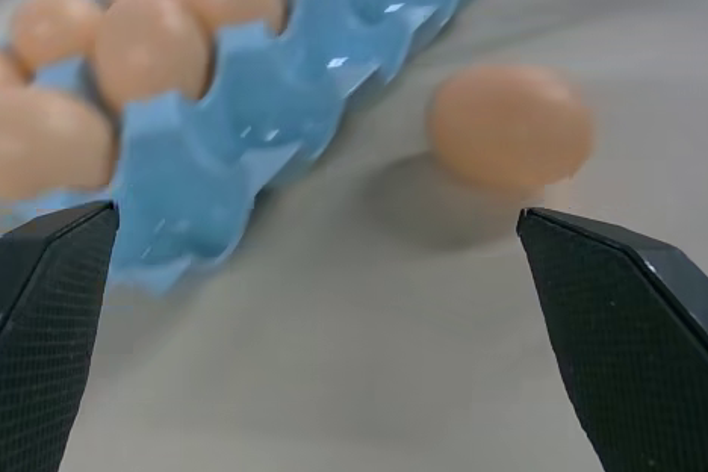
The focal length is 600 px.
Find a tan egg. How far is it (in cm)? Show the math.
Pixel: (34, 142)
Endpoints: (31, 86), (44, 193)
Apparent size = √((44 − 31)² + (193 − 86)²) = 108 px
Physical size ≈ 3.4 cm
Distance from the camera = focal length × physical size / apparent size = 600 × 3.4 / 108 = 18.9 cm
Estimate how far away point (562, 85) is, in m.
0.178
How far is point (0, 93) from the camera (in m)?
0.181
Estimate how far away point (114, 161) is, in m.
0.185
